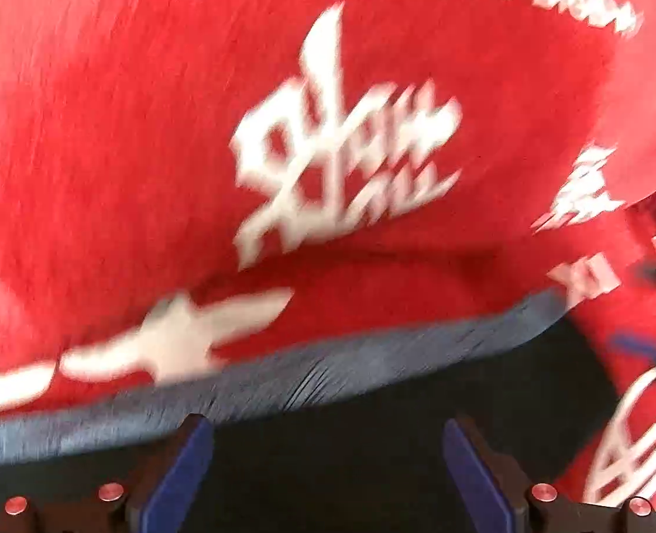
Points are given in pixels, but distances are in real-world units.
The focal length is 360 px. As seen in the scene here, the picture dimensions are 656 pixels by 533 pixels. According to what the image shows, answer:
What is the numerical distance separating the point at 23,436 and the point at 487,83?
17.32 inches

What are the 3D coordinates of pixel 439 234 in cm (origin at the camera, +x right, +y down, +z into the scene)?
(10.0, -3.0, 31.7)

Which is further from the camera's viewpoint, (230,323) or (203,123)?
(230,323)

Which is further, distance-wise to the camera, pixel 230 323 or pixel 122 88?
pixel 230 323

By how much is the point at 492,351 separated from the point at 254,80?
0.865 ft

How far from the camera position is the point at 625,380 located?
0.941 feet

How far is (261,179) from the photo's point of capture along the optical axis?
0.218 metres

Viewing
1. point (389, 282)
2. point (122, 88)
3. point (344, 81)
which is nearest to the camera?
point (122, 88)

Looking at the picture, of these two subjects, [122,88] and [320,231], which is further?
[320,231]

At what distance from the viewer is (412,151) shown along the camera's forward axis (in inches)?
10.20

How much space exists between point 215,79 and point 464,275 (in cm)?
26.6

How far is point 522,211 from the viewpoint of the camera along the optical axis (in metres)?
0.345

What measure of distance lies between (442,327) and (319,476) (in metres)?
0.150

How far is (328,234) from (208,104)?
13.1 centimetres

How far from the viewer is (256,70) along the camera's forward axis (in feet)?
0.592

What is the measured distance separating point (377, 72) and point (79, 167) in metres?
0.187

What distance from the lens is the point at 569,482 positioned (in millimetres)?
222

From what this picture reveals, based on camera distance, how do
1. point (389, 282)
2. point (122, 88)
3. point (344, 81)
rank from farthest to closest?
point (389, 282)
point (344, 81)
point (122, 88)

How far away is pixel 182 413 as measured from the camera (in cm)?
20.0

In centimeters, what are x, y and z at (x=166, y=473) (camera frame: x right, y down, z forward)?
(-4.1, 5.0, 7.3)

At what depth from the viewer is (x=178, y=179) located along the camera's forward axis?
0.190m

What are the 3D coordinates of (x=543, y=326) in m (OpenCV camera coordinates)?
(0.206, 0.050, 0.301)

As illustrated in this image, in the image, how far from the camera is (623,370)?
0.962ft
